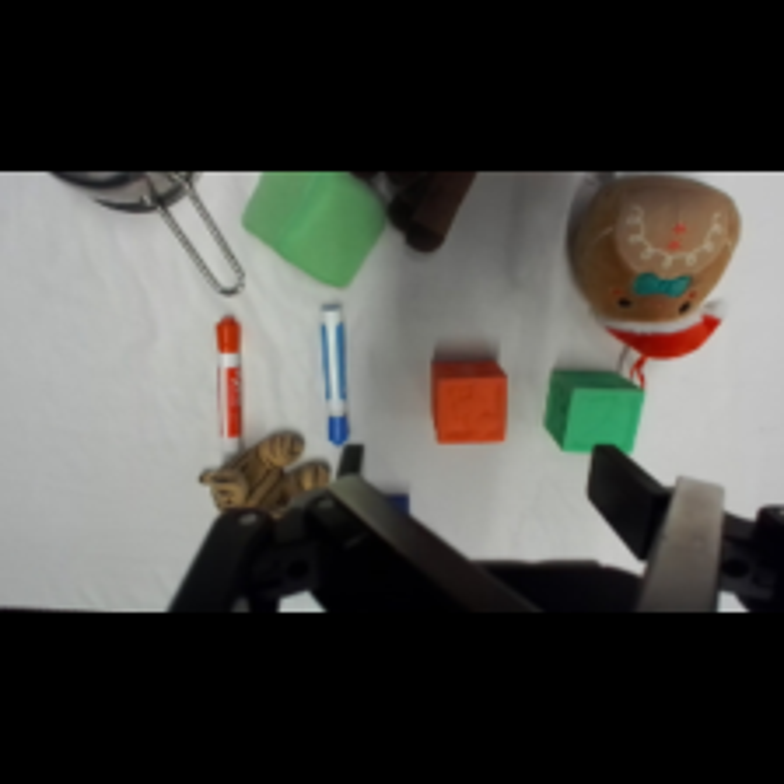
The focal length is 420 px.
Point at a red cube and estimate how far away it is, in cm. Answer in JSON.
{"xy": [470, 397], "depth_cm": 34.1}
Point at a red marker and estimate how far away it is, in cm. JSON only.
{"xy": [229, 376], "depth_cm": 37.2}
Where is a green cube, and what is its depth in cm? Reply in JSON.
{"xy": [593, 411], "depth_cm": 34.2}
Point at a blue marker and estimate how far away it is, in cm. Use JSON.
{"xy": [334, 372], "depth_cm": 36.7}
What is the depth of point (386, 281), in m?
0.358
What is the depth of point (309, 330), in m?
0.372
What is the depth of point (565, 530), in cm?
43.3
